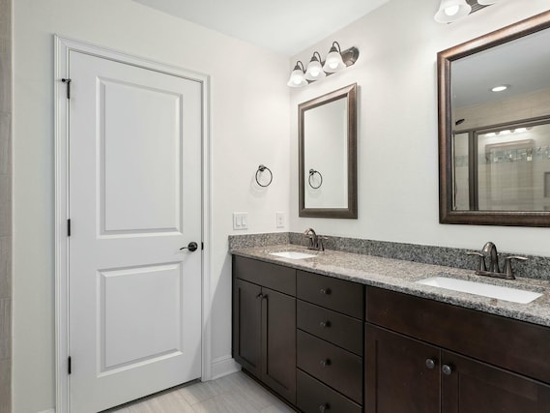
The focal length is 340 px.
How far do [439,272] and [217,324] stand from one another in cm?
152

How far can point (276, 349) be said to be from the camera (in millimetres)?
2013

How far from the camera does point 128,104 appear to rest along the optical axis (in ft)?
6.73

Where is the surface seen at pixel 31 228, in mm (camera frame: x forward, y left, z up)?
(1771, 1239, -113)

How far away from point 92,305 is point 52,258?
1.11ft

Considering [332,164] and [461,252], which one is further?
[332,164]

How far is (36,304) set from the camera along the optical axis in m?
1.79

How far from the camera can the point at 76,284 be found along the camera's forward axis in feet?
6.24

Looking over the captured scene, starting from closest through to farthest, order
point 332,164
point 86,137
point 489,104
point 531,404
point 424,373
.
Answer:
point 531,404
point 424,373
point 489,104
point 86,137
point 332,164

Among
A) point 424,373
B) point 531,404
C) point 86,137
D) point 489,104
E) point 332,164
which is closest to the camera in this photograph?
point 531,404

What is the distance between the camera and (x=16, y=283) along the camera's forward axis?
174 cm

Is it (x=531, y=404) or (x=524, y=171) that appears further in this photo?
(x=524, y=171)

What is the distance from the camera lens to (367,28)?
2145mm

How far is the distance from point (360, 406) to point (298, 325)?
50cm

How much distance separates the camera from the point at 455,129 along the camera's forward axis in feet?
5.57

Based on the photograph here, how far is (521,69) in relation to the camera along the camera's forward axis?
58.2 inches

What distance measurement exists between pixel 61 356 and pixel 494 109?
2521mm

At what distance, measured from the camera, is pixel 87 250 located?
193 cm

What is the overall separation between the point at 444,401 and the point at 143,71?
227 centimetres

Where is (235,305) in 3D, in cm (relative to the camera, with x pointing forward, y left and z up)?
(242, 28, -70)

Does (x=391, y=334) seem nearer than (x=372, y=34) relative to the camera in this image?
Yes

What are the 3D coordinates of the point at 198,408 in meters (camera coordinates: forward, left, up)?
(2.00, 0.44, -1.18)

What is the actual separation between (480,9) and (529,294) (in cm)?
133
